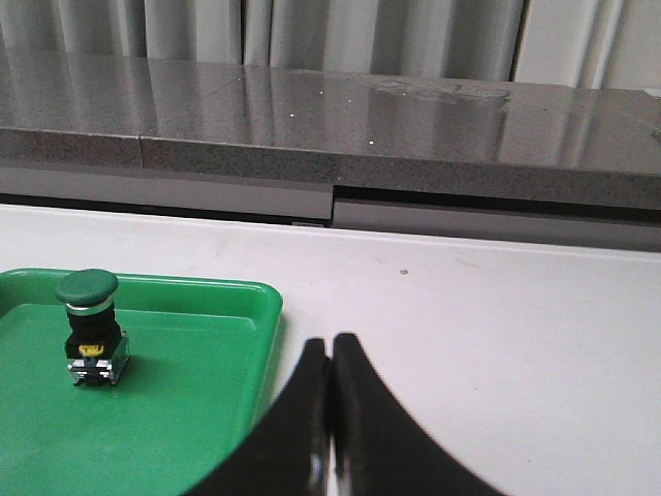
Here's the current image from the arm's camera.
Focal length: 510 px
What distance is point column 391, row 192 from the camera at?
(A) 10 inches (B) 24 inches (C) 7 inches (D) 16 inches
=> B
What distance is point column 27, row 253 from the camera at?
(A) 13 inches (B) 56 inches (C) 21 inches (D) 34 inches
=> C
What distance is point column 218, row 396 from the camera at?
(A) 7 inches (B) 14 inches
=> B
What distance is point column 374, row 195 from the camera at?
(A) 11 inches (B) 53 inches (C) 24 inches
=> C
What distance is point column 149, row 32 from the camera at?
(A) 28 inches (B) 46 inches
=> B
What distance is point column 254, row 27 from the camera at?
(A) 45 inches (B) 18 inches (C) 29 inches
=> A
